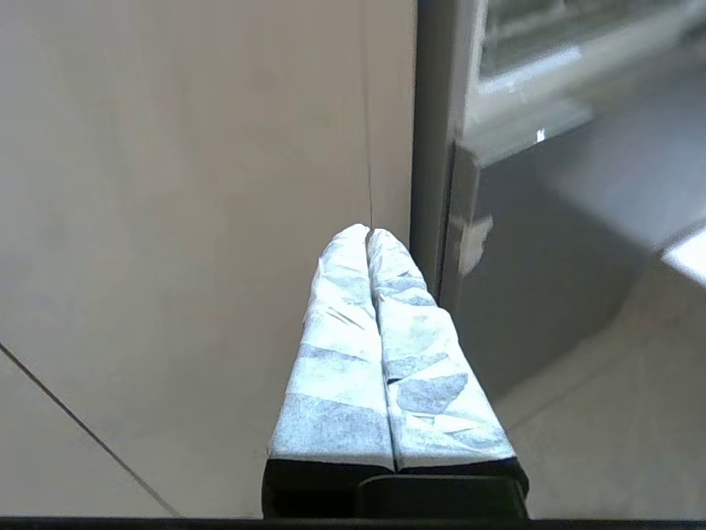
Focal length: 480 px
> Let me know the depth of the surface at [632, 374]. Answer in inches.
46.4 in
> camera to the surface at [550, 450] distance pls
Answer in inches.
42.2 in
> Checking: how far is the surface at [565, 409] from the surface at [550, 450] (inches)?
4.3 in
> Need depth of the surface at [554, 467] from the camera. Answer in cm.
105.6 cm
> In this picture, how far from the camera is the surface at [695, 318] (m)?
1.269 m
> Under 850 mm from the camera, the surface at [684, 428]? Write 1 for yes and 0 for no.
0
